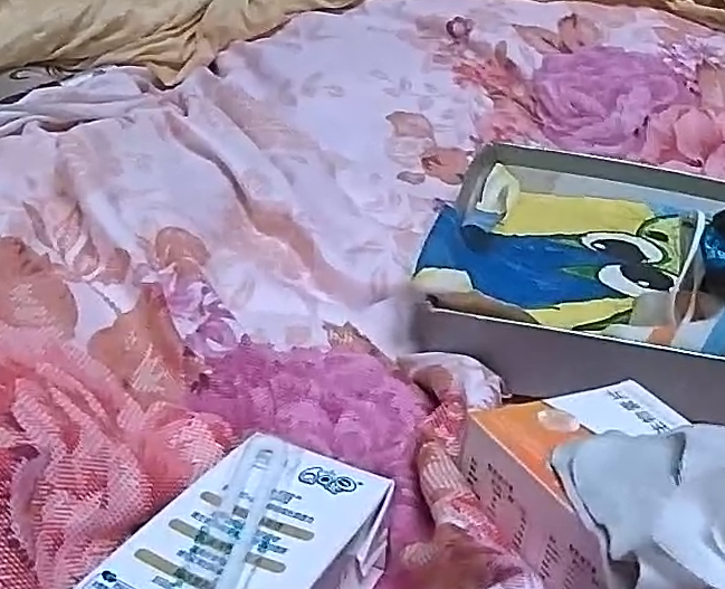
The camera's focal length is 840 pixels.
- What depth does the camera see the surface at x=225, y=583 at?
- 19.9 centimetres
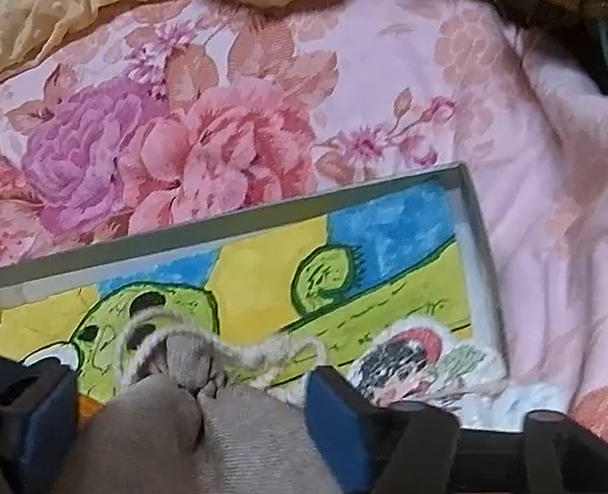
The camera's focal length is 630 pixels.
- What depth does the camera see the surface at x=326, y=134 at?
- 39.3 centimetres
